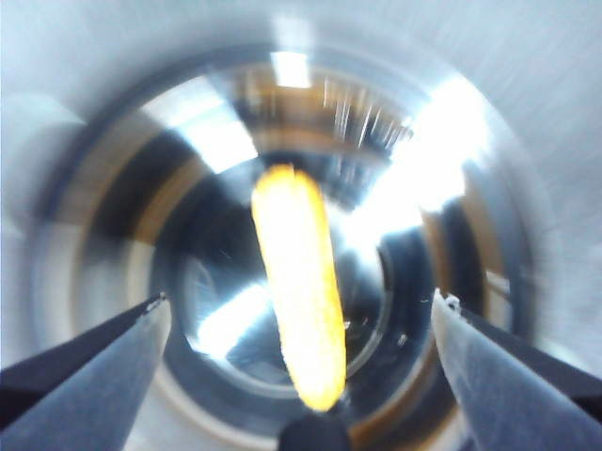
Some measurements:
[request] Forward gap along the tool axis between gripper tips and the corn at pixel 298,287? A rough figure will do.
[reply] The corn at pixel 298,287: 9 cm.
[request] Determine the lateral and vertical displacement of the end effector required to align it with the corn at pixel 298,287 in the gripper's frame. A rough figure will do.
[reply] You'd move 1 cm left and 5 cm down.
